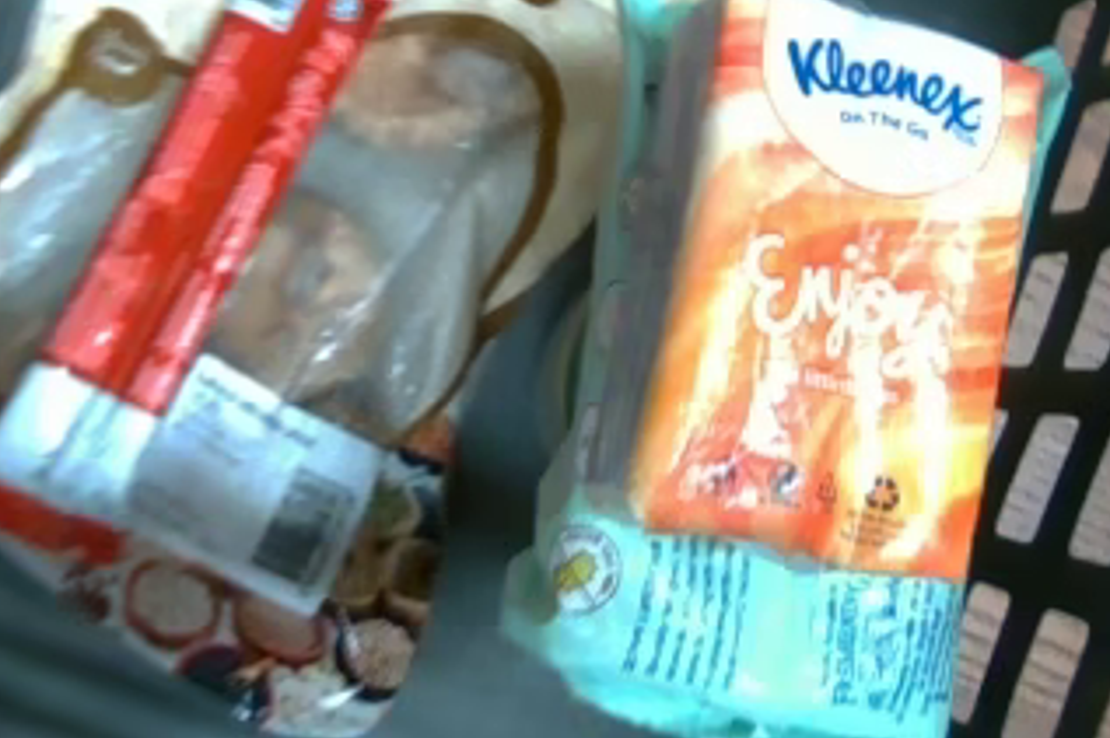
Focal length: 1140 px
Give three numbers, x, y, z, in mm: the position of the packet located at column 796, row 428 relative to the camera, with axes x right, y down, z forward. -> (31, 8, 151)
